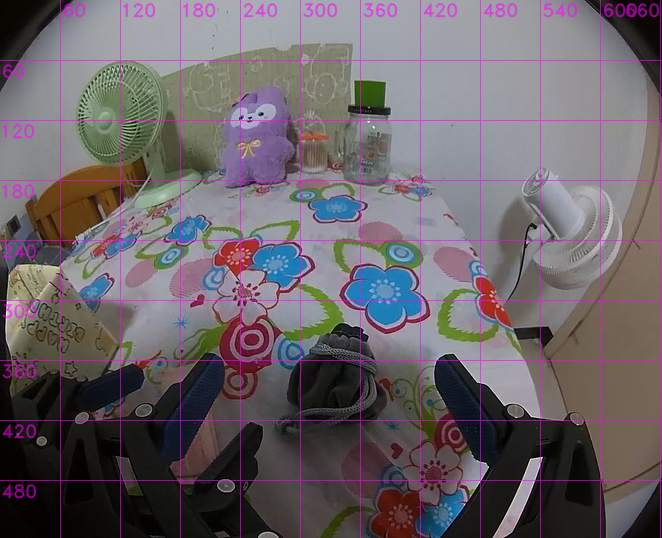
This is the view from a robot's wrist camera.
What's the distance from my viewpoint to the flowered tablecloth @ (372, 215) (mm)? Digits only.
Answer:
335
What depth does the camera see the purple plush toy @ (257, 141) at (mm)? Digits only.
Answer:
391
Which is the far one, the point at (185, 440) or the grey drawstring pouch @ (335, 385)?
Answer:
grey drawstring pouch @ (335, 385)
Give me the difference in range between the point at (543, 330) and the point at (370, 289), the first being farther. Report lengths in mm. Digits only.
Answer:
696
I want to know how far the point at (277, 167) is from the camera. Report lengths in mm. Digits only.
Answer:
418
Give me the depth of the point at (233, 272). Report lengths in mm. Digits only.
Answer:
251
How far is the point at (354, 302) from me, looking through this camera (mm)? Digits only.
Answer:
221
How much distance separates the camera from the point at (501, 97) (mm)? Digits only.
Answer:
363
